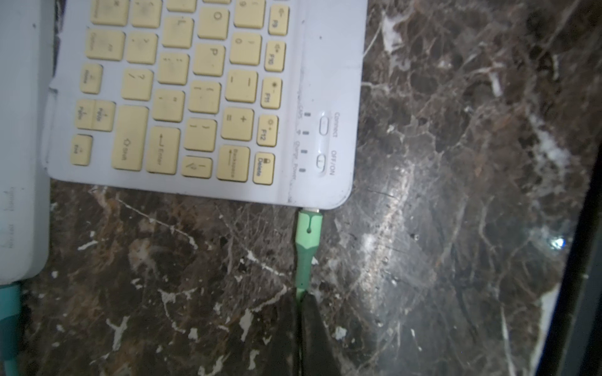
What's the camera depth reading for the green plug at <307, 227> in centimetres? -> Roughly 10 centimeters
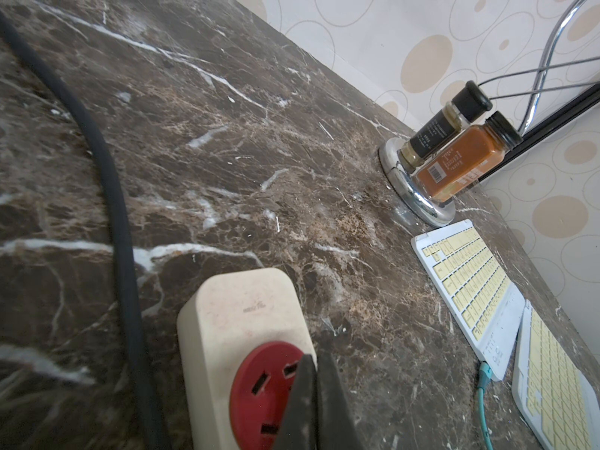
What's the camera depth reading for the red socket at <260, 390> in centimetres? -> Roughly 9 centimeters
